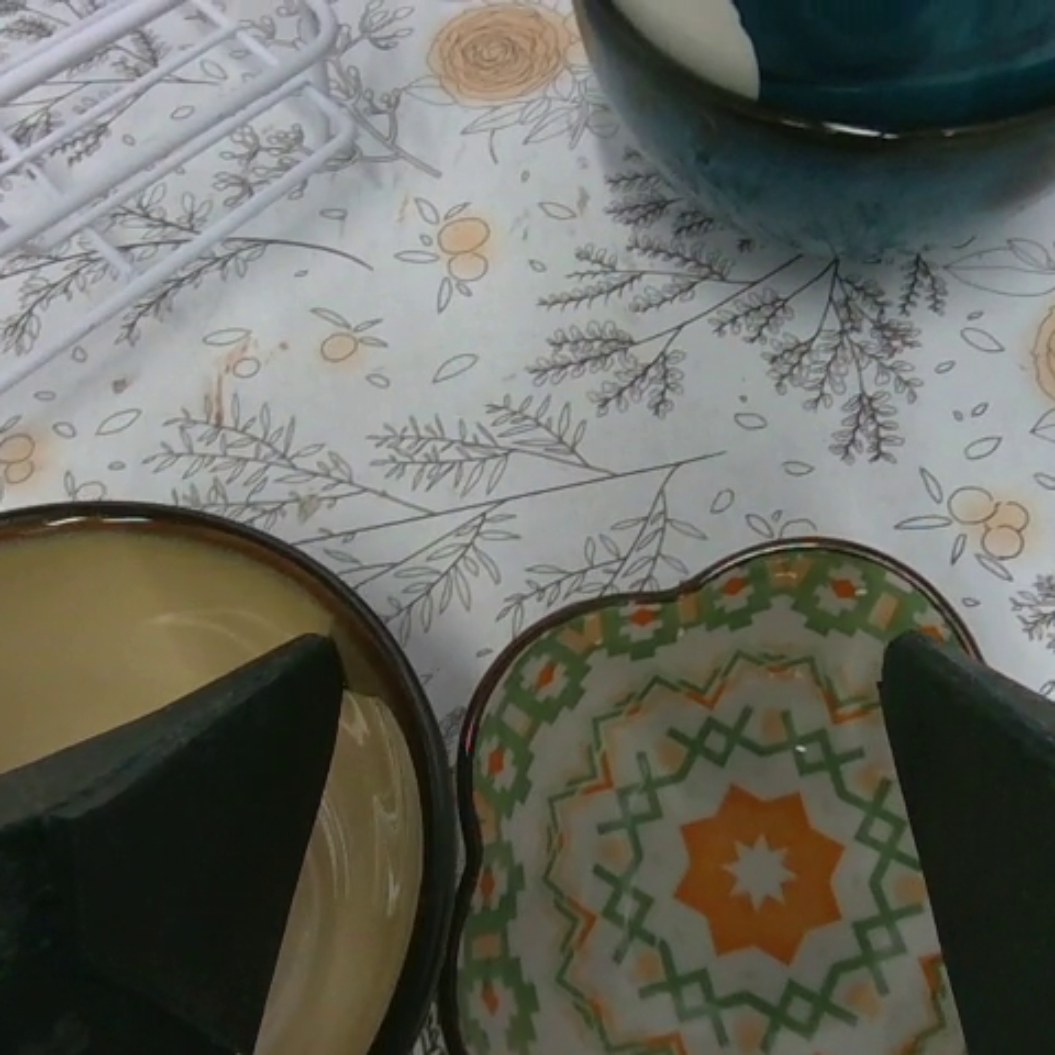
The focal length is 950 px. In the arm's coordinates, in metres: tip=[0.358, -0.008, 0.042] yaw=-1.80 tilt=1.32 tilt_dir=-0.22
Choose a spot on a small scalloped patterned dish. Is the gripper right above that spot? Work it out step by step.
Small scalloped patterned dish: pixel (614, 759)
Going straight down, the gripper lands at: (611, 666)
Gap right in the image ≈ -0.001 m
Gap up in the image ≈ -0.014 m
Image right, in the arm's axes = (cos(yaw), sin(yaw)) = (cos(-1.80), sin(-1.80)) = (-0.227, -0.974)
Image up, in the arm's axes = (-sin(yaw), cos(yaw)) = (0.974, -0.227)
Move = gap right × image right + gap up × image up = -0.001 × (-0.227, -0.974) + (-0.014) × (0.974, -0.227) = (-0.013, 0.004) m
Target = tip + move = (0.358, -0.008) + (-0.013, 0.004) = (0.345, -0.004) m
Length of the move = √((-0.013)² + 0.004²) = 0.014 m
Lined up (within 0.02 m)? 0.014 < 0.02, so yes
